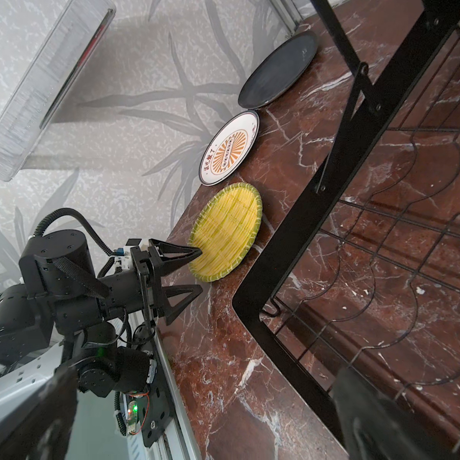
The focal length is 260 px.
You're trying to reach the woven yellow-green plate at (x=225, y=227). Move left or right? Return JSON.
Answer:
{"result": "right"}
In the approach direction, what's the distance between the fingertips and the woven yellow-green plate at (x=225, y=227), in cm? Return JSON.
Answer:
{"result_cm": 36.2}
